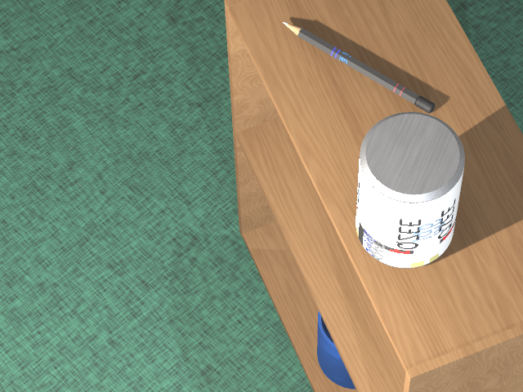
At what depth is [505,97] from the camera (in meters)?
1.865

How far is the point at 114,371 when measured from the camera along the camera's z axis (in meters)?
1.721

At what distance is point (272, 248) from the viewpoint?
1775 millimetres

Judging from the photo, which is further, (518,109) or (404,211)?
(518,109)

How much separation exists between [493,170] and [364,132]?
10.4 cm

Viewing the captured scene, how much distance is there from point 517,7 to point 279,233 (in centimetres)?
38.2

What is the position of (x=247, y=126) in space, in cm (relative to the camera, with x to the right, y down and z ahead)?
(-1.3, -6.4, 160.8)

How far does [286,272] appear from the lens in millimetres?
1762

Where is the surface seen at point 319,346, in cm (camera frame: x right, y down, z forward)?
(5.5, 14.4, 167.9)

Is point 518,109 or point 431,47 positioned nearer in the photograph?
point 431,47

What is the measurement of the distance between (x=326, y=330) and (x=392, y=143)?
19.87 inches

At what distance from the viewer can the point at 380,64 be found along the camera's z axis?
1406 millimetres

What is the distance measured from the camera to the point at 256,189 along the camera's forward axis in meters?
1.717

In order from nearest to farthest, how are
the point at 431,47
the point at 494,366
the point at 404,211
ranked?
the point at 404,211
the point at 494,366
the point at 431,47

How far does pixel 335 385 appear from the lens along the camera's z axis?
1701 millimetres

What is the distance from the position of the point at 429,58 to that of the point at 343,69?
2.73 inches

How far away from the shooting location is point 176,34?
191.2 cm

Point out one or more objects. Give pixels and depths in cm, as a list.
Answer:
- can (409, 189): 122.5 cm
